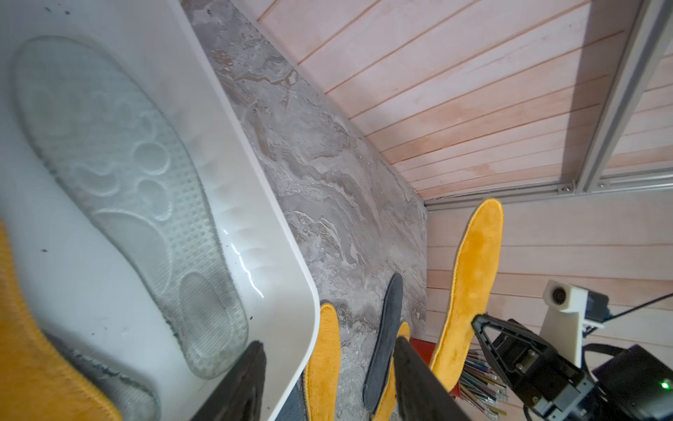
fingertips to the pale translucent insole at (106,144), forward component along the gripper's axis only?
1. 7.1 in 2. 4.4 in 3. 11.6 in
2.
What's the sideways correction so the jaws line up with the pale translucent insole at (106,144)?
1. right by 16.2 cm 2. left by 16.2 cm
2.
